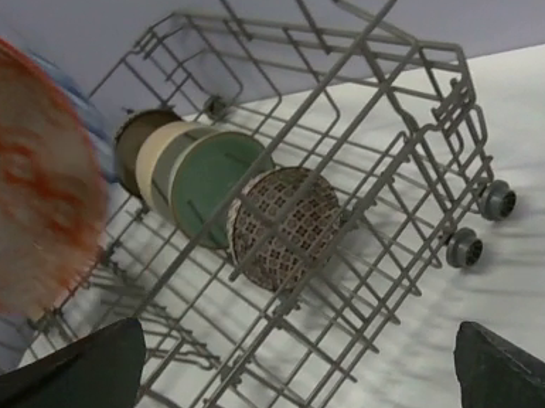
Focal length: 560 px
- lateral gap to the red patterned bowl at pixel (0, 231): Left by 12.7 centimetres.
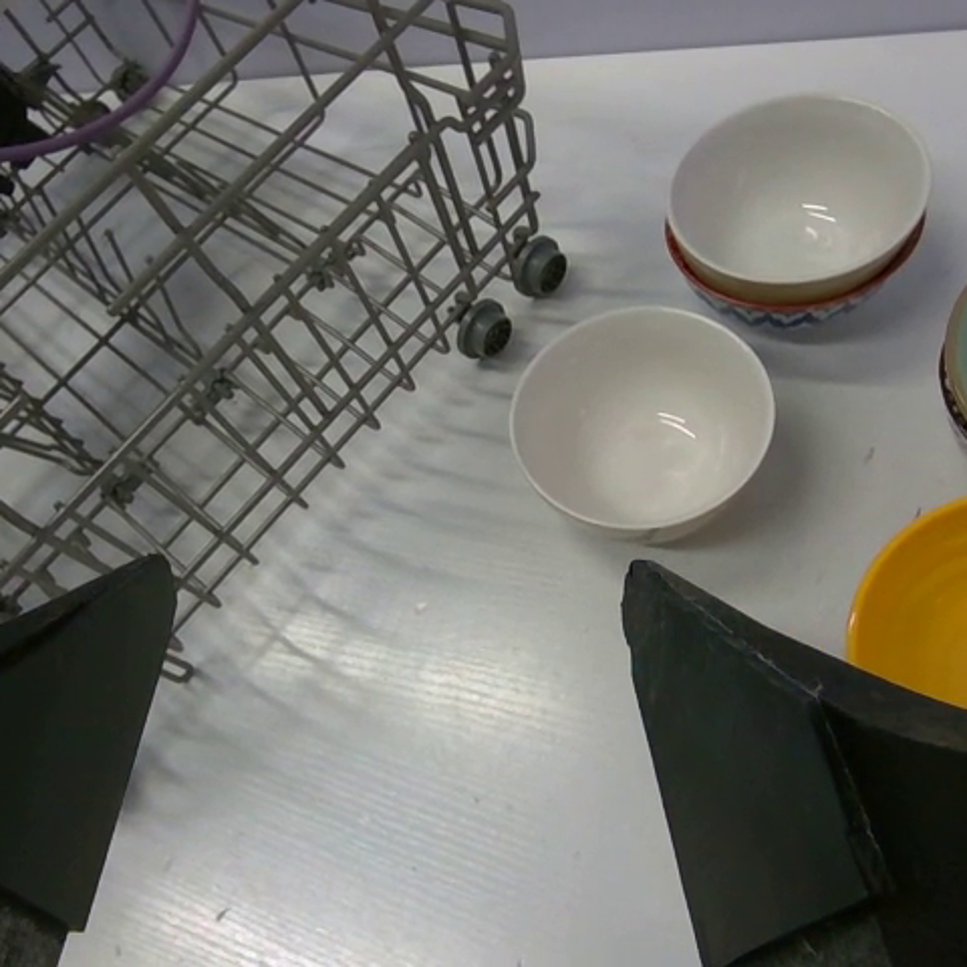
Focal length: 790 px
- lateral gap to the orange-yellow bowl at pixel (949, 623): Right by 20.2 centimetres.
